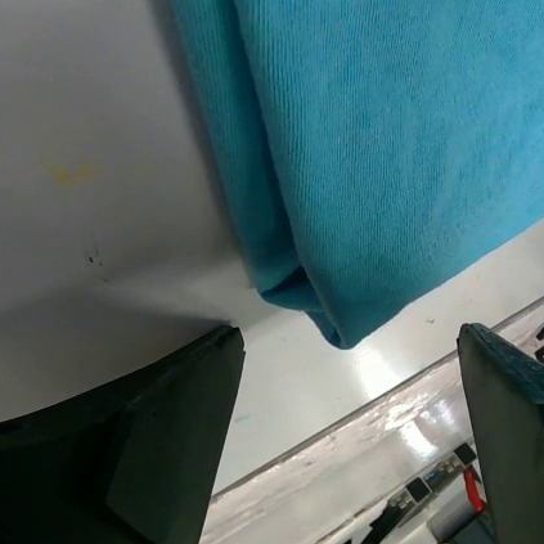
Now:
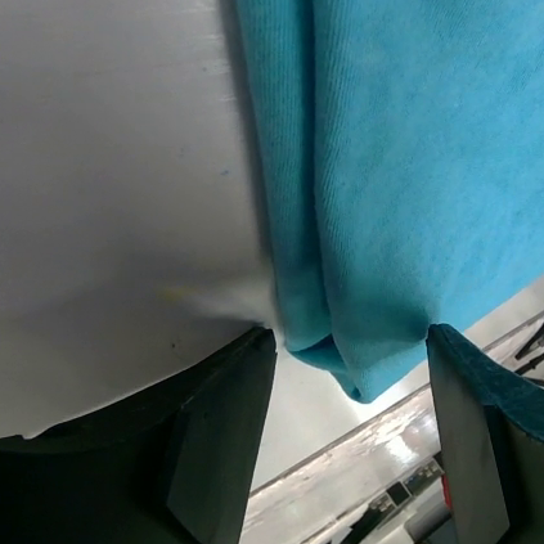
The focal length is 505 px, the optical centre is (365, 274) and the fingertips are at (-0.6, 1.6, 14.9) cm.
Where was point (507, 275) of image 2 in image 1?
[521, 197]
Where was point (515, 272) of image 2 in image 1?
[530, 192]
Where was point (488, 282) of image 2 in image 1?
[497, 206]
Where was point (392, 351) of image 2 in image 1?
[378, 290]
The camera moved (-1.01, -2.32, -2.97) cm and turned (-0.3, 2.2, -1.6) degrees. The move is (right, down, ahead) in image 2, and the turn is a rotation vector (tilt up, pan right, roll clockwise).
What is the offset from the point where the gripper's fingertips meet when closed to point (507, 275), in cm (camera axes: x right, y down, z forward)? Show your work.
In image 1: (521, 197)
Lens distortion: small
With the camera's turn undone = (521, 197) rotated by (0.3, -2.2, 1.6) degrees = (502, 199)
Shift in y = 199 - 275 = -76 px
Pixels from centre = 199 - 274 = -75 px
Depth = (focal length * move down - pixels from centre * move ahead) / shift = (505 * (-2.32) - (-75) * (-2.97)) / (-76) = (-1171.6 - 222.75) / (-76) = -1394.35 / (-76) = 18.3 cm
Right of the camera = (x - centre x) * depth / focal length = (507 - 365) * 18.3 / 505 = 5.1 cm
Down from the camera = (y - centre y) * depth / focal length = (275 - 274) * 18.3 / 505 = 0.0 cm
Offset = (right, down, depth) - fingertips = (5.1, 0.0, 18.3) - (-0.6, 1.6, 14.9) = (5.7, -1.6, 3.4) cm
Between the fingers? no
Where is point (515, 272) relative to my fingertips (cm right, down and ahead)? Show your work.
In image 1: (530, 192)
Lens distortion: small
With the camera's turn undone = (530, 192) rotated by (0.3, -2.2, 1.6) degrees = (511, 195)
Shift in y = 195 - 272 = -77 px
Pixels from centre = 195 - 274 = -79 px
Depth = (focal length * move down - pixels from centre * move ahead) / shift = (505 * (-2.32) - (-79) * (-2.97)) / (-77) = (-1171.6 - 234.63) / (-77) = -1406.23 / (-77) = 18.3 cm
Right of the camera = (x - centre x) * depth / focal length = (515 - 365) * 18.3 / 505 = 5.4 cm
Down from the camera = (y - centre y) * depth / focal length = (272 - 274) * 18.3 / 505 = -0.1 cm
Offset = (right, down, depth) - fingertips = (5.4, -0.1, 18.3) - (-0.6, 1.6, 14.9) = (6.0, -1.7, 3.4) cm
Between the fingers? no
